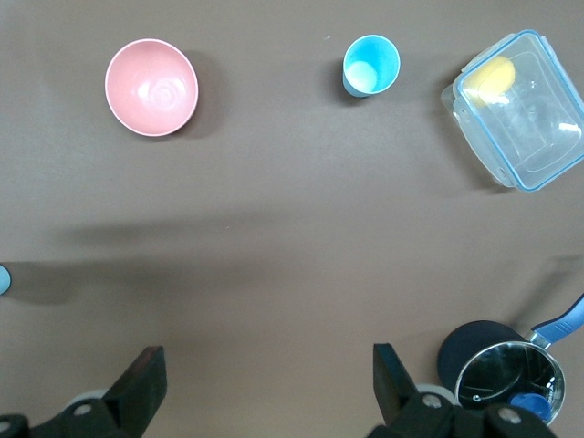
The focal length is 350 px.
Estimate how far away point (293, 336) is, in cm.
61.8
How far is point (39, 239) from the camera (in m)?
0.588
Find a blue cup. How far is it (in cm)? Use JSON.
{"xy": [371, 63], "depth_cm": 54.2}
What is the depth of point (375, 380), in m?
0.144
